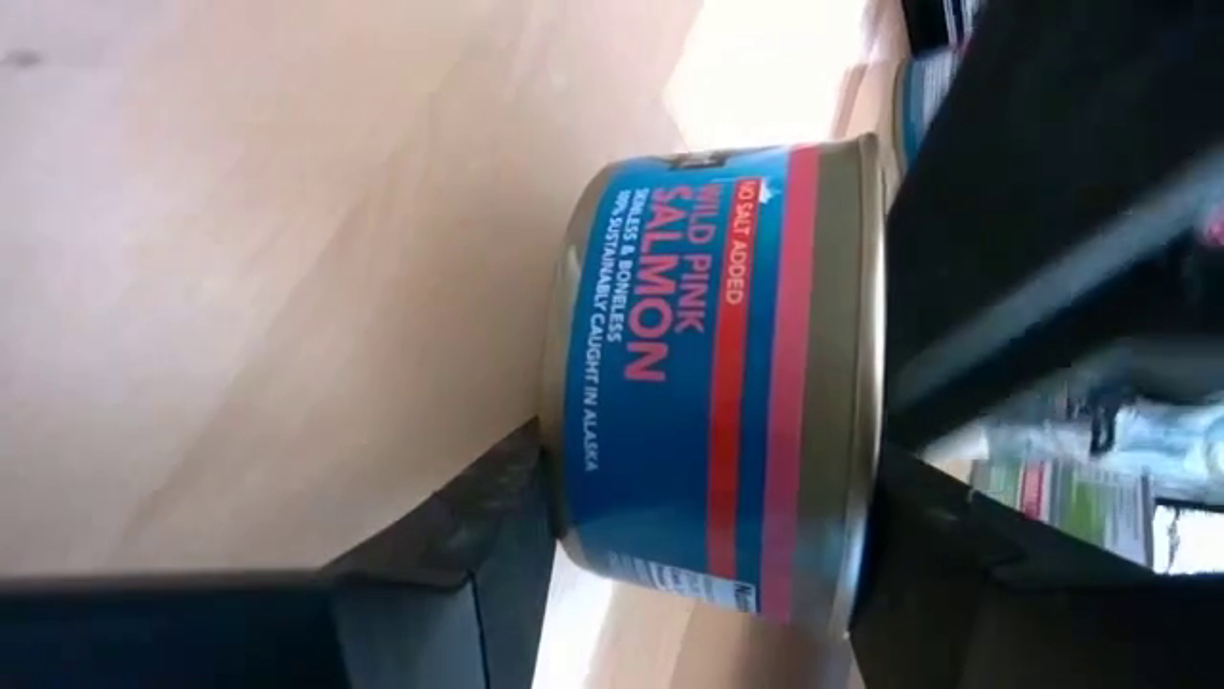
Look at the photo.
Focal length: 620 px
- How long do you think the blue-and-red salmon can @ <708, 364> is?
- About 64mm.
- The blue-and-red salmon can @ <708, 364> — how wide is it in reality?
- About 42mm.
- How far is the blue-and-red salmon can @ <708, 364> located from the lid @ <865, 383>?
- About 18mm.
